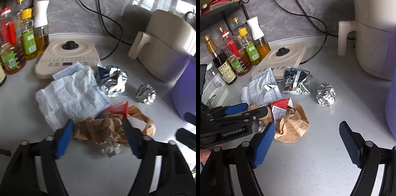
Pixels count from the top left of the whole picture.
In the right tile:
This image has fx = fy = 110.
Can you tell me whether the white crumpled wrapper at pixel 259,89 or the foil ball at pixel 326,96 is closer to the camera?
foil ball
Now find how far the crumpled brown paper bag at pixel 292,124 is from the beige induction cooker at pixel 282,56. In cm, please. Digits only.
28.6
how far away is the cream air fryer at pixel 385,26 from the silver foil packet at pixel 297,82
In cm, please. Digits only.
23.7
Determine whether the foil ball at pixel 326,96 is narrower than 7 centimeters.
yes
